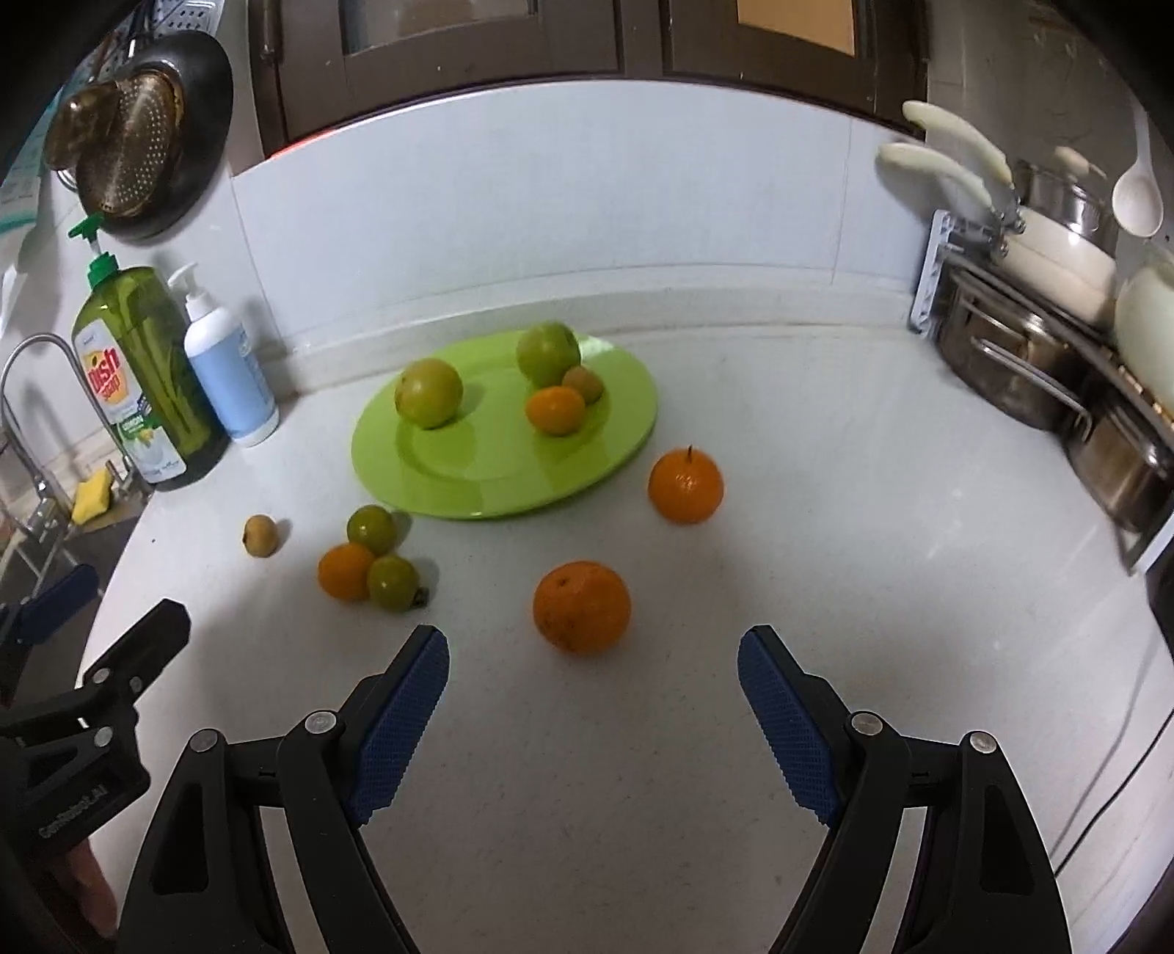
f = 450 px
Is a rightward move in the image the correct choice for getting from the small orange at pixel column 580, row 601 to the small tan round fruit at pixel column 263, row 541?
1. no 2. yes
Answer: 1
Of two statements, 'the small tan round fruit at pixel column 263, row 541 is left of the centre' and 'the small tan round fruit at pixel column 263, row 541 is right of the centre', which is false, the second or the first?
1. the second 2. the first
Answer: 1
